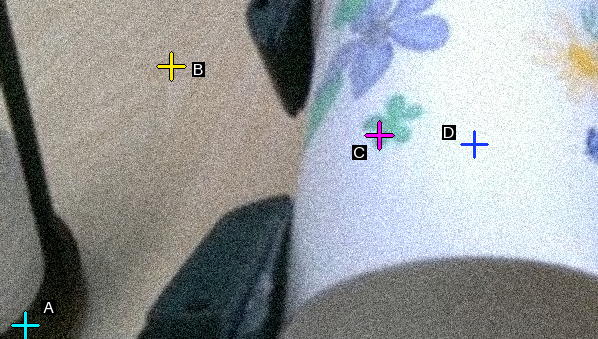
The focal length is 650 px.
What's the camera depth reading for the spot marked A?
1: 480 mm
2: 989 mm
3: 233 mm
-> 3: 233 mm
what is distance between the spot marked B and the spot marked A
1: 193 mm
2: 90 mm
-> 1: 193 mm
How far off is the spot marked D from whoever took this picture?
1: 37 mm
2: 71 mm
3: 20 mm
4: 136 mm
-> 2: 71 mm
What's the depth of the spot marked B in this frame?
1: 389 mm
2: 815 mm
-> 1: 389 mm
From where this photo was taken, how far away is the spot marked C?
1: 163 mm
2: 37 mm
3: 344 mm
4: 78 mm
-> 4: 78 mm
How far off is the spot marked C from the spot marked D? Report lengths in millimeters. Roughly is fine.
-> 12 mm
